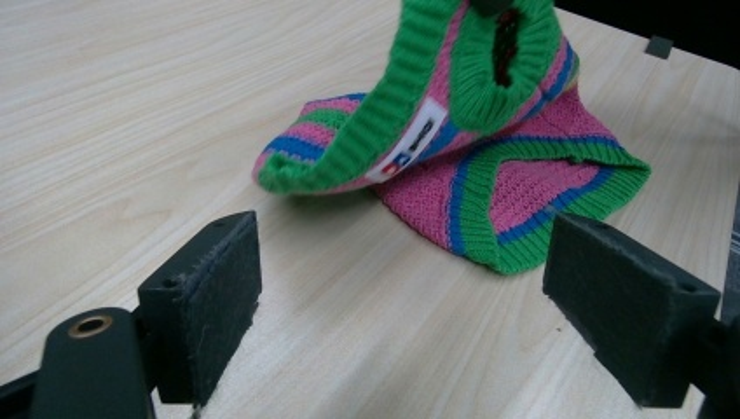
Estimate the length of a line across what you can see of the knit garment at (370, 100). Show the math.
Real size ~ 14.9 cm
Endpoints: (265, 146), (555, 21)
Apparent size = sqrt((555 - 265)**2 + (146 - 21)**2) = 316 px
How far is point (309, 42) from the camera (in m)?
0.318
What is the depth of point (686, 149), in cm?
26.6
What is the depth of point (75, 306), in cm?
15.5
